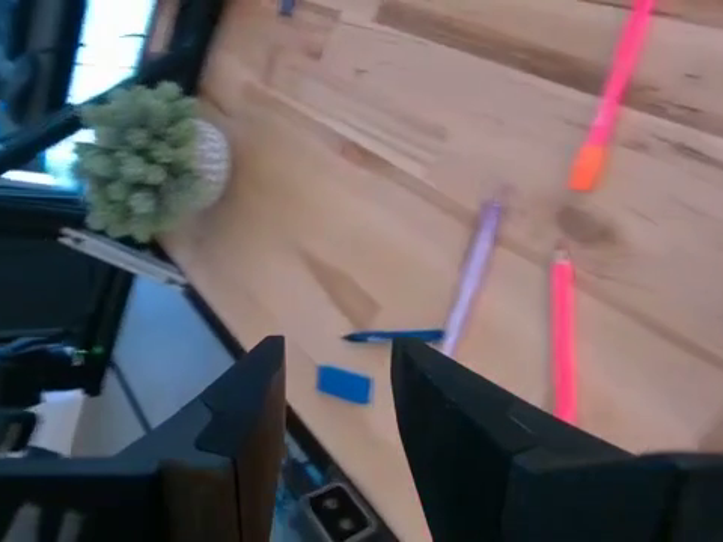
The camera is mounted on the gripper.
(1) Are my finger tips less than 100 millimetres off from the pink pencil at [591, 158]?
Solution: no
